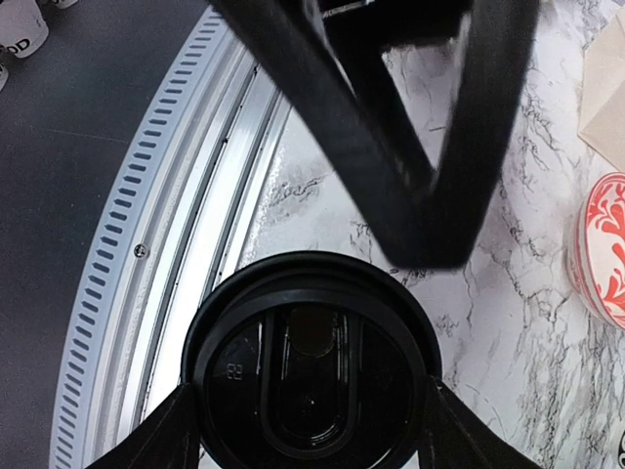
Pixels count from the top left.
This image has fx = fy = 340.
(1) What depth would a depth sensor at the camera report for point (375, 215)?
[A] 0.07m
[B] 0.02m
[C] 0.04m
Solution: A
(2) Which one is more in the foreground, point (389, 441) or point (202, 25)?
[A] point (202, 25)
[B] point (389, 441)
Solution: B
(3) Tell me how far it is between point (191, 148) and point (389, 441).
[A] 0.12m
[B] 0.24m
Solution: B
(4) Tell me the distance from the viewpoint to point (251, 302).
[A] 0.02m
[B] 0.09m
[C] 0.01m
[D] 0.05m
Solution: B
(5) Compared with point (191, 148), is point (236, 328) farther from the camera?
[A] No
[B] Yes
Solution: A
